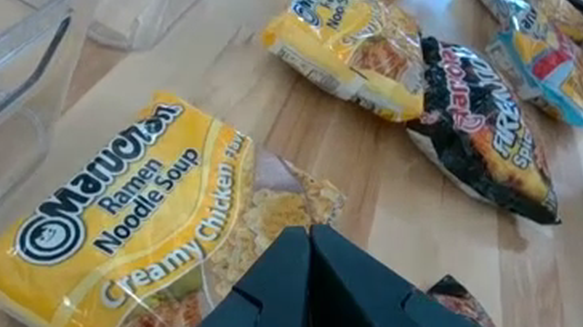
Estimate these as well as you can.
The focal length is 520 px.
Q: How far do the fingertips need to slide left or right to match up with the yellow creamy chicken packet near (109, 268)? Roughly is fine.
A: 6 cm left to line up with the yellow creamy chicken packet near (109, 268).
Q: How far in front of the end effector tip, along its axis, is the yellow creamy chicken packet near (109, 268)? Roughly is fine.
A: Around 6 cm forward.
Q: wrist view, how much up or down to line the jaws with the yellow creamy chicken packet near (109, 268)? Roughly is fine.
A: You need 4 cm down.
